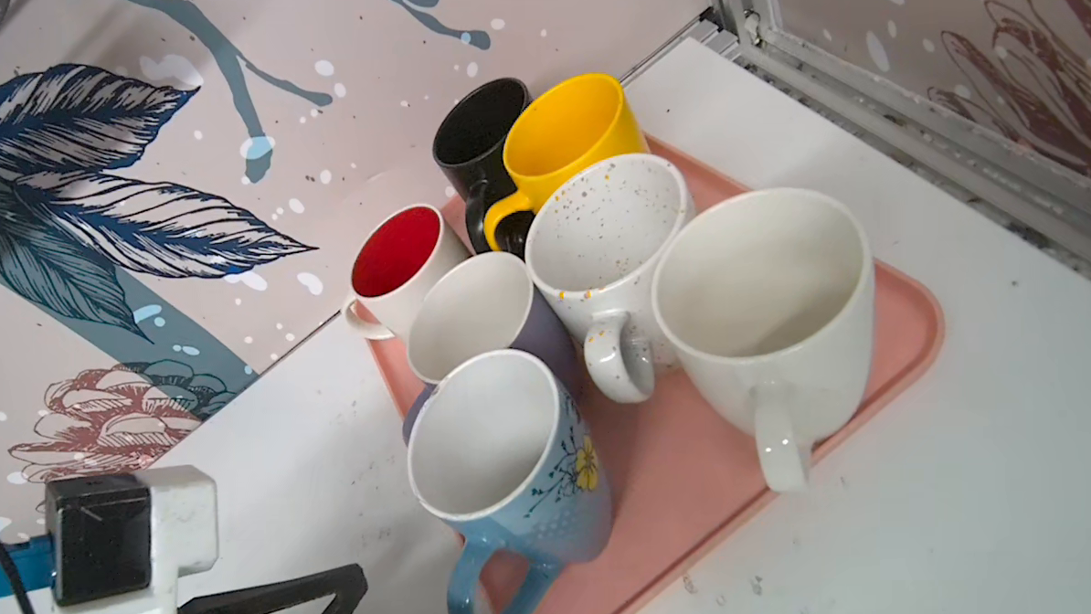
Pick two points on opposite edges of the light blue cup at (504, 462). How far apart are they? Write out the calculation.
Physical size ≈ 12.0 cm
Edge pixels: (474, 357), (544, 595)
Size in the image = √((544 − 474)² + (595 − 357)²) = 248 px
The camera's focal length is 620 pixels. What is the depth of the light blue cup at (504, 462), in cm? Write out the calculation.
Depth = focal length × physical size / size in the image = 620 × 12.0 / 248 = 30.0 cm
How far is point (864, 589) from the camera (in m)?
0.263
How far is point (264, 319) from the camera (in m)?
0.634
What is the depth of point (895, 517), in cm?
27.0
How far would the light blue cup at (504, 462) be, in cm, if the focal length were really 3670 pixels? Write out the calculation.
Depth = focal length × physical size / size in the image = 3670 × 12.0 / 248 = 177.6 cm
